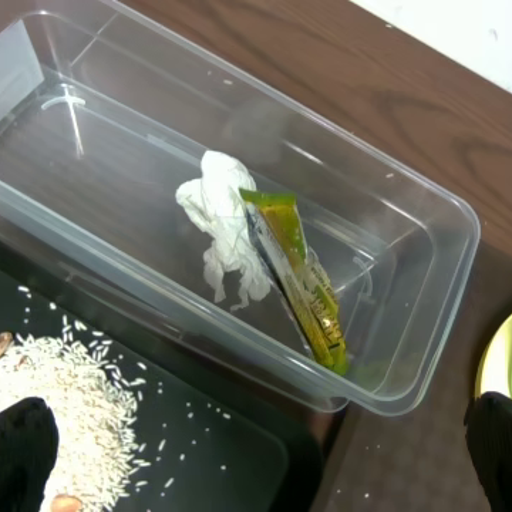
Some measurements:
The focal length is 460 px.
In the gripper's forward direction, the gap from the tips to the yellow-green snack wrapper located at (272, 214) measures two hundred twenty-one millimetres.
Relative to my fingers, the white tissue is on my left.
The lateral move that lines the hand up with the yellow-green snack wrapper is ten millimetres to the right.
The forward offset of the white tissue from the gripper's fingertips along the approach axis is two hundred twenty-six millimetres.
